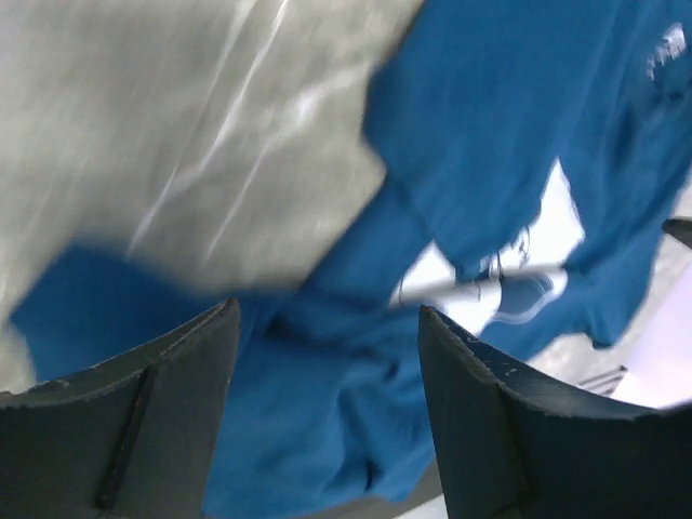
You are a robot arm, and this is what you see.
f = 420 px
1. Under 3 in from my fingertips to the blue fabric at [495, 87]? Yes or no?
no
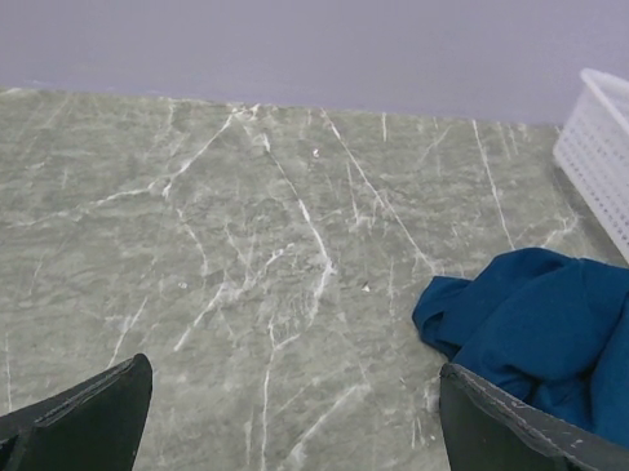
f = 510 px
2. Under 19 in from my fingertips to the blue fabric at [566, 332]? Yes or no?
yes
